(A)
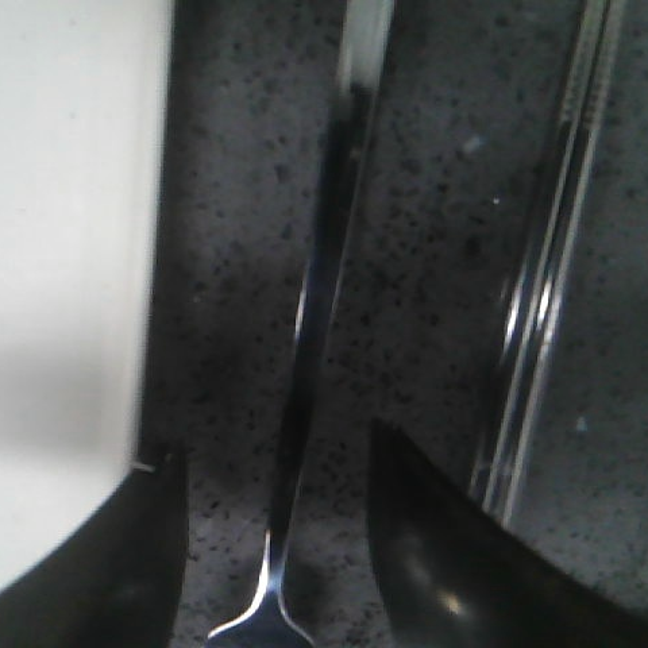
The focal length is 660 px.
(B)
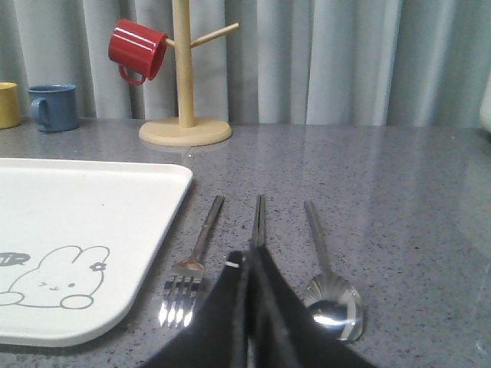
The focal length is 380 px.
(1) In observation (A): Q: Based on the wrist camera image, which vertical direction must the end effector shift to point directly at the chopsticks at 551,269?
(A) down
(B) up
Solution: (B)
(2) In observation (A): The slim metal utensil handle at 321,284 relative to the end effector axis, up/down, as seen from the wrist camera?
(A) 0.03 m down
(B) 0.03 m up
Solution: (B)
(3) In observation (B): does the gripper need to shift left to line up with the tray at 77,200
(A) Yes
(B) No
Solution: (A)
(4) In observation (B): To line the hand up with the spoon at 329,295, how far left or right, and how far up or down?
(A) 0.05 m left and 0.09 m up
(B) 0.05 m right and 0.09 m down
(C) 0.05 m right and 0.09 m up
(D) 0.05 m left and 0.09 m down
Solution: (B)
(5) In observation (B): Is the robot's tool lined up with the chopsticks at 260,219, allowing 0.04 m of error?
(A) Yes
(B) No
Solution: (B)
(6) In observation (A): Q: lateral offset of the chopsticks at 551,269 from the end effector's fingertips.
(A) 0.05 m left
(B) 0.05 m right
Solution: (B)
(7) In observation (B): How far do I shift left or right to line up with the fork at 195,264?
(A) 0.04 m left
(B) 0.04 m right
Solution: (A)
